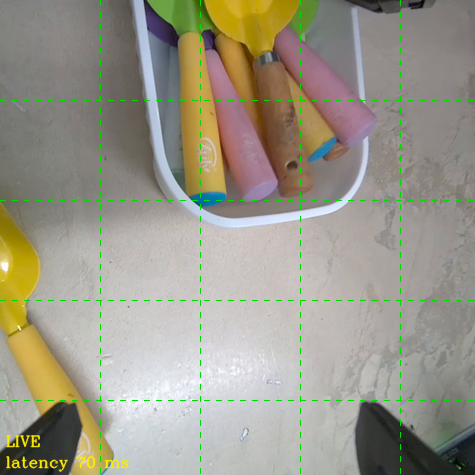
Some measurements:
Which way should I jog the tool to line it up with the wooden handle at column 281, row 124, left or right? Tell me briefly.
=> Right for the wooden handle at column 281, row 124.
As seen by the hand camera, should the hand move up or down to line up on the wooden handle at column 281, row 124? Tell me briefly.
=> Looks like up.
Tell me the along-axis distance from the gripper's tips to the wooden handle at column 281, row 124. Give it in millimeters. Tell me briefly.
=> Approximately 136 millimetres.
